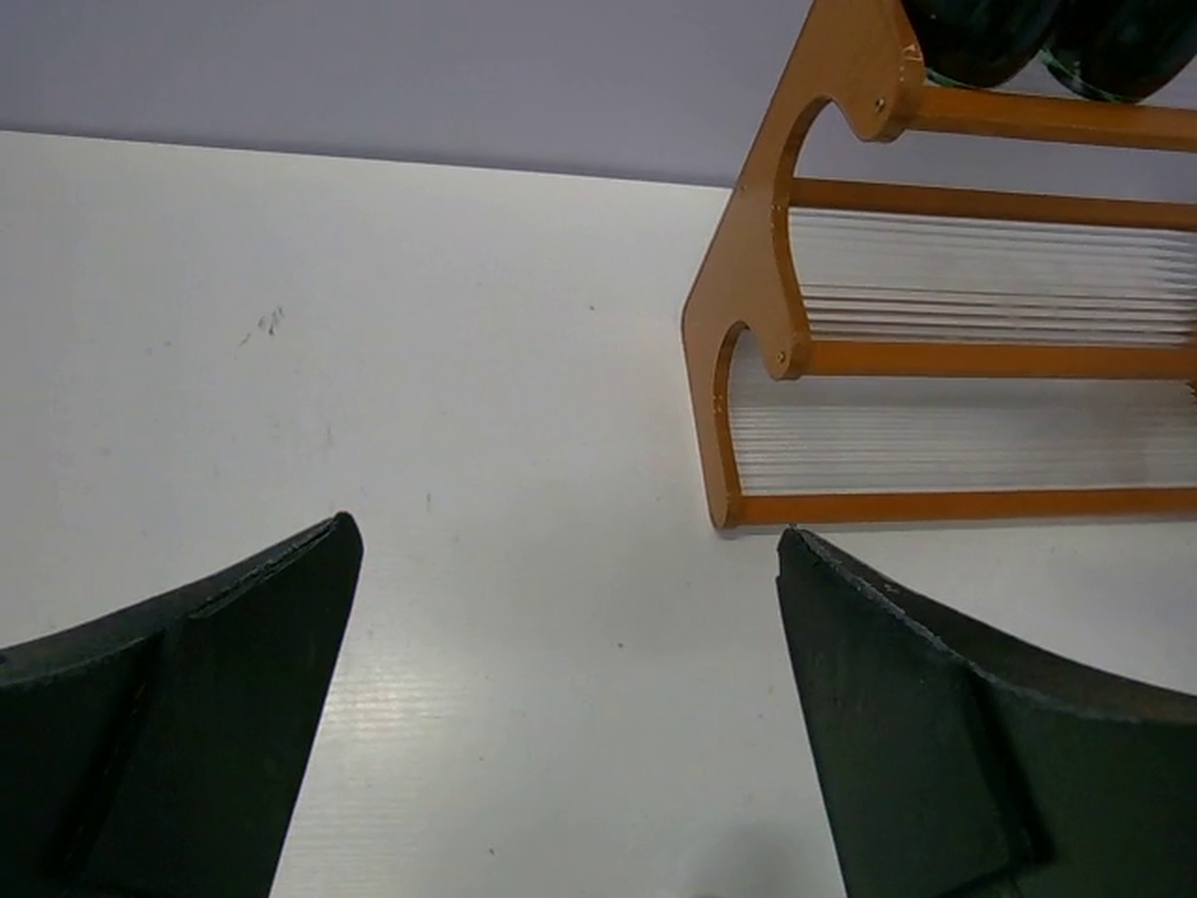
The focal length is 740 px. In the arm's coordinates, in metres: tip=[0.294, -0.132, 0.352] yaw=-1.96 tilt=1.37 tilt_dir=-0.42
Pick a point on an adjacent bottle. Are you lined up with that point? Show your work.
Adjacent bottle: pixel (1115, 51)
Spot straight below the gripper: (484, 739)
Error right in the image ≈ 0.235 m
Error up in the image ≈ 0.253 m
Image right, in the arm's axes = (cos(yaw), sin(yaw)) = (cos(-1.96), sin(-1.96)) = (-0.379, -0.925)
Image up, in the arm's axes = (-sin(yaw), cos(yaw)) = (0.925, -0.379)
Move = error right × image right + error up × image up = 0.235 × (-0.379, -0.925) + 0.253 × (0.925, -0.379) = (0.145, -0.313) m
New position = tip + move = (0.294, -0.132) + (0.145, -0.313) = (0.439, -0.445) m
Distance to move = √(0.145² + (-0.313)²) = 0.345 m
Lined up (within 0.02 m)? 0.345 ≥ 0.02, so no
